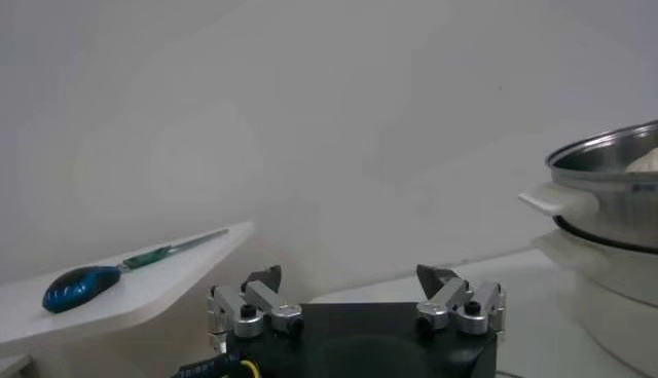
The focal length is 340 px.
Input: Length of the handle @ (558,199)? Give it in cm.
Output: It comes to about 7.5 centimetres.
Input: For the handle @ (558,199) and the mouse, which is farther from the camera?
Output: It's the mouse.
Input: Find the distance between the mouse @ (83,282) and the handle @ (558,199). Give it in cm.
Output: I'd say 53.4 centimetres.
